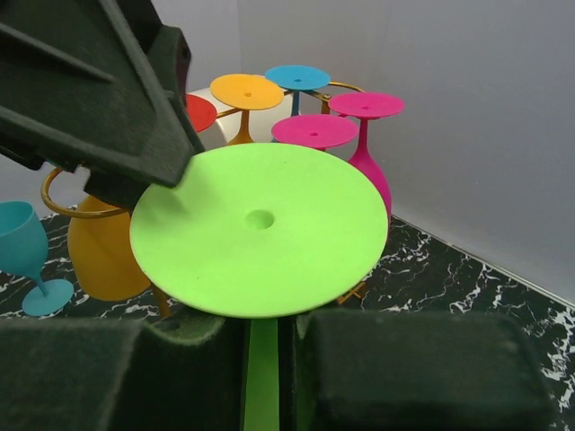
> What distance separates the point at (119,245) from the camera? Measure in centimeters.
31.7 cm
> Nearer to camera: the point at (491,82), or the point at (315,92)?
The point at (315,92)
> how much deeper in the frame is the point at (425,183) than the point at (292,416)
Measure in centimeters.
63.7 cm
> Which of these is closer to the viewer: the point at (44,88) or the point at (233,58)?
The point at (44,88)
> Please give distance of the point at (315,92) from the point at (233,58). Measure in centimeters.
62.8 cm
